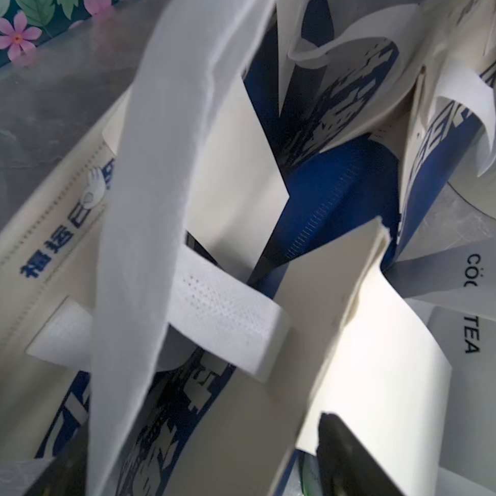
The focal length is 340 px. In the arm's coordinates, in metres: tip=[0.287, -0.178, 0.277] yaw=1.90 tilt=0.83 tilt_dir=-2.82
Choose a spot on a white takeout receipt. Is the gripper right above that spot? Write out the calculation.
White takeout receipt: at (382, 364)
Spot straight below the gripper: (219, 392)
Error right in the picture ≈ 0.069 m
Error up in the picture ≈ 0.018 m
Picture right, in the arm's axes = (cos(yaw), sin(yaw)) = (cos(1.90), sin(1.90)) = (-0.323, 0.946)
Picture up, in the arm's axes = (-sin(yaw), cos(yaw)) = (-0.946, -0.323)
Move = error right · picture right + error up · picture up = 0.069 · (-0.323, 0.946) + 0.018 · (-0.946, -0.323) = (-0.039, 0.059) m
Goal = tip + move = (0.287, -0.178) + (-0.039, 0.059) = (0.248, -0.119) m
Length of the move = √((-0.039)² + 0.059²) = 0.071 m
Lined up (within 0.02 m)? 0.071 ≥ 0.02, so no
